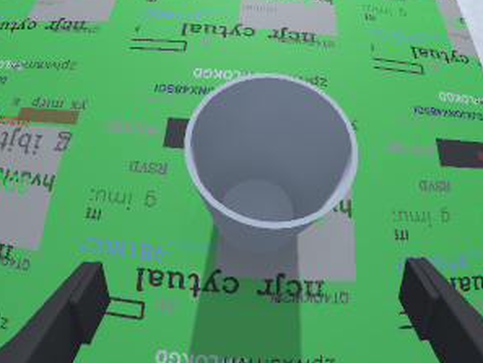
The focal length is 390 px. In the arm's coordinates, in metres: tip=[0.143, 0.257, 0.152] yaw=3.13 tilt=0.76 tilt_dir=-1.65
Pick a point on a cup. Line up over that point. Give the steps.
Cup: pixel (269, 158)
Where the gripper would land if it went straight down: (237, 318)
Offset right in the picture ≈ 0.021 m
Offset up in the picture ≈ 0.107 m
Picture right, in the arm's axes = (cos(yaw), sin(yaw)) = (cos(3.13), sin(3.13)) = (-1.000, 0.012)
Picture up, in the arm's axes = (-sin(yaw), cos(yaw)) = (-0.012, -1.000)
Move = offset right × picture right + offset up × picture up = 0.021 × (-1.000, 0.012) + 0.107 × (-0.012, -1.000) = (-0.022, -0.107) m
New position = tip + move = (0.143, 0.257) + (-0.022, -0.107) = (0.121, 0.150) m
Length of the move = √((-0.022)² + (-0.107)²) = 0.109 m
Already lined up (within 0.02 m)? 0.109 ≥ 0.02, so no
